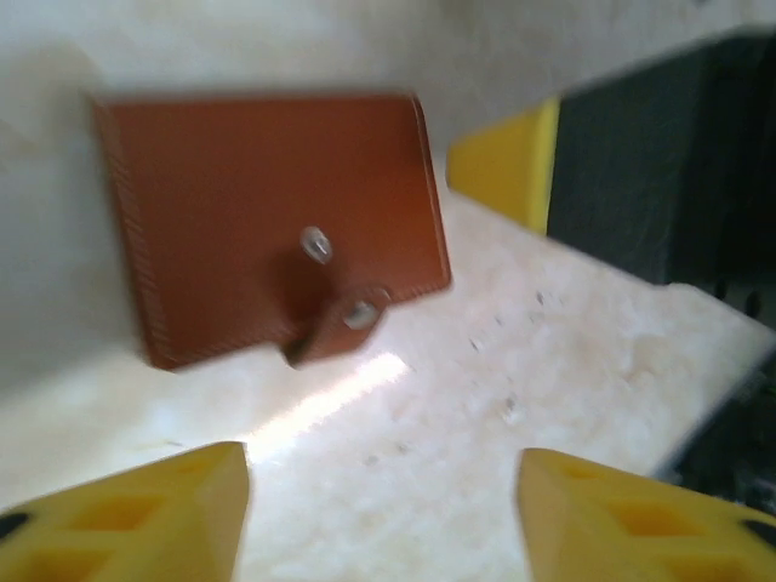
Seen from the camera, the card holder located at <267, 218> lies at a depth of 5.5 inches.
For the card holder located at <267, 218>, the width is 4.0 inches.
